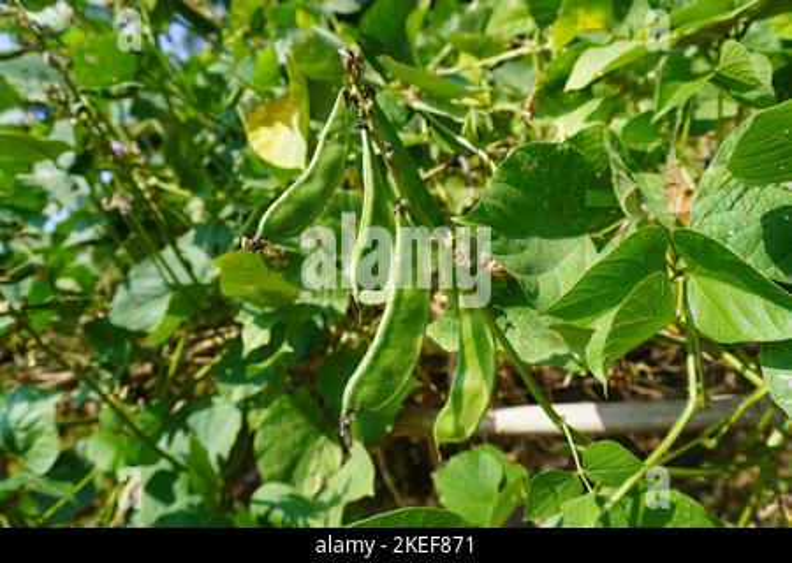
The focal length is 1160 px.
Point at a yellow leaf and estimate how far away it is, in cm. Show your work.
Location: (278, 134)
Opposite edges: (266, 102), (291, 168)
Size in pixels = √((291 - 266)² + (168 - 102)²) = 71 px
Actual size ≈ 3.5 cm
Distance = focal length · actual size / size in pixels = 1160 · 3.5 / 71 = 57.2 cm
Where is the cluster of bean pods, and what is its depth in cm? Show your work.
Location: (398, 298)
Opposite edges: (345, 62), (451, 438)
Size in pixels = √((451 - 345)² + (438 - 62)²) = 391 px
Actual size ≈ 14.9 cm
Distance = focal length · actual size / size in pixels = 1160 · 14.9 / 391 = 44.2 cm
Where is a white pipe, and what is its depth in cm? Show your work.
Location: (609, 417)
Opposite edges: (483, 421), (761, 410)
Size in pixels = √((761 - 483)² + (421 - 410)²) = 278 px
Actual size ≈ 13.9 cm
Distance = focal length · actual size / size in pixels = 1160 · 13.9 / 278 = 58.0 cm
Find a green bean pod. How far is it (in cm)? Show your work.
Location: (391, 336)
Opposite edges: (372, 409), (403, 217)
Size in pixels = √((403 - 372)² + (409 - 217)²) = 194 px
Actual size ≈ 7.4 cm
Distance = focal length · actual size / size in pixels = 1160 · 7.4 / 194 = 44.2 cm
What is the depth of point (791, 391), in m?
0.426
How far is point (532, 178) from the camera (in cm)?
46.4
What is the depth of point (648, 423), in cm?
56.7
